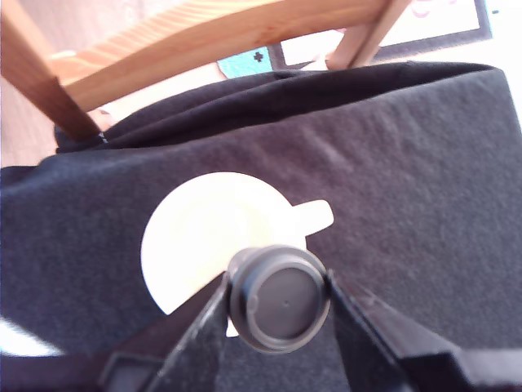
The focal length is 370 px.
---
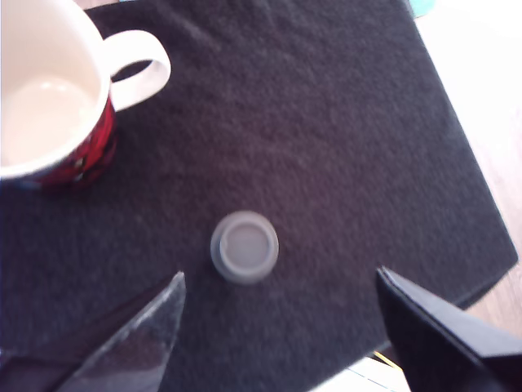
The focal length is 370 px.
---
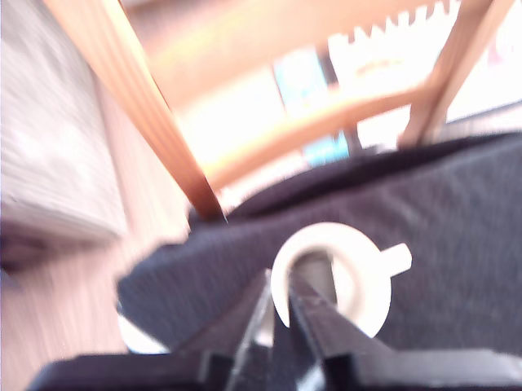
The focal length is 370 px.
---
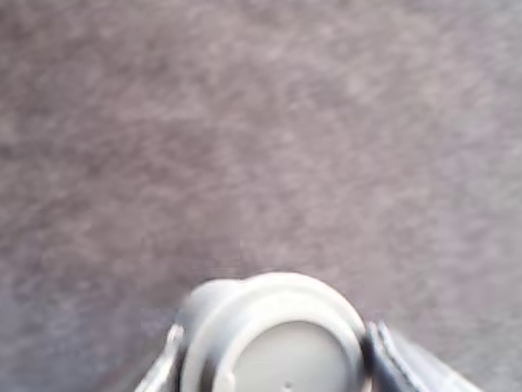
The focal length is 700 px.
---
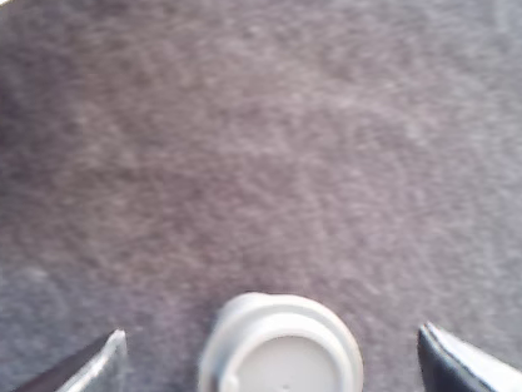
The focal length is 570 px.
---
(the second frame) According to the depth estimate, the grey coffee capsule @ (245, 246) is 19.3 cm from the camera.
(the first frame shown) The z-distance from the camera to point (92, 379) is 5.3 cm.
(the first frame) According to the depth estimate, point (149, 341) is 8.4 cm from the camera.
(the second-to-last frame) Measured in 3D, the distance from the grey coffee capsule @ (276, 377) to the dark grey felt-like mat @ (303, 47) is 7.9 cm.
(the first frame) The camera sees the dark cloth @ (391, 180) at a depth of 29.4 cm.
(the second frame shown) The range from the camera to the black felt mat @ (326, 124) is 26.3 cm.
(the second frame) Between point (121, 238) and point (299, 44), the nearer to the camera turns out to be point (121, 238).
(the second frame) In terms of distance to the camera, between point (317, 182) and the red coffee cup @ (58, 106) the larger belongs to point (317, 182).
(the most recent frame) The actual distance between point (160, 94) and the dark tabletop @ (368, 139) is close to 5.9 cm.
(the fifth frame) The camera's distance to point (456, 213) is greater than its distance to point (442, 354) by 5.4 cm.
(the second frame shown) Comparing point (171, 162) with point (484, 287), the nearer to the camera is point (171, 162).
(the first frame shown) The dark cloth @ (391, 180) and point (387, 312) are 21.5 cm apart.
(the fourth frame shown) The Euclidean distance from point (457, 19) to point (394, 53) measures 1.9 cm.
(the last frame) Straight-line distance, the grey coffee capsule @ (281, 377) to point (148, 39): 9.0 cm.
